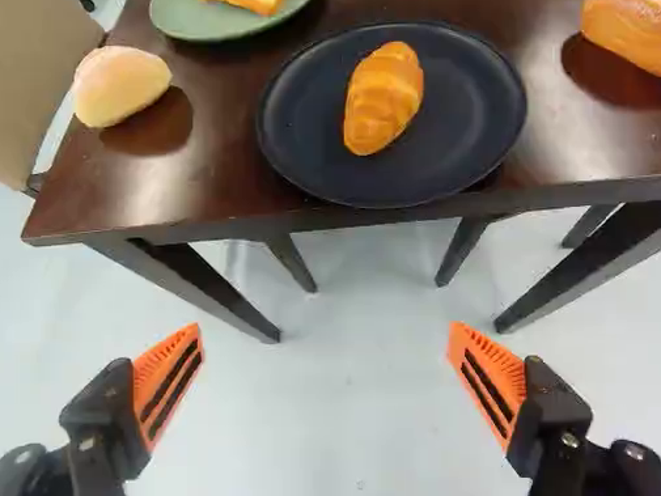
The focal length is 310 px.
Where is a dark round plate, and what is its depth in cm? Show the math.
Position in the image: (470, 140)
Edges: (255, 115), (525, 115)
Apparent size = 525 − 255 = 270 px
True size ≈ 23.3 cm
Depth = focal length × true size / apparent size = 310 × 23.3 / 270 = 26.8 cm
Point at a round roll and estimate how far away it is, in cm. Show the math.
Position in the image: (119, 87)
Edges: (73, 105), (159, 56)
Apparent size = √((159 − 73)² + (105 − 56)²) = 99 px
True size ≈ 9.9 cm
Depth = focal length × true size / apparent size = 310 × 9.9 / 99 = 31.0 cm
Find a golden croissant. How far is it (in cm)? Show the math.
Position in the image: (385, 100)
Edges: (382, 46), (382, 149)
Apparent size = 149 − 46 = 103 px
True size ≈ 9.4 cm
Depth = focal length × true size / apparent size = 310 × 9.4 / 103 = 28.3 cm
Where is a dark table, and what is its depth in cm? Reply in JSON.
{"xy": [215, 199], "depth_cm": 28.1}
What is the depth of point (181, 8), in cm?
39.7
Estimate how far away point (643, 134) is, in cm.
25.0
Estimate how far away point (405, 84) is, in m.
0.261
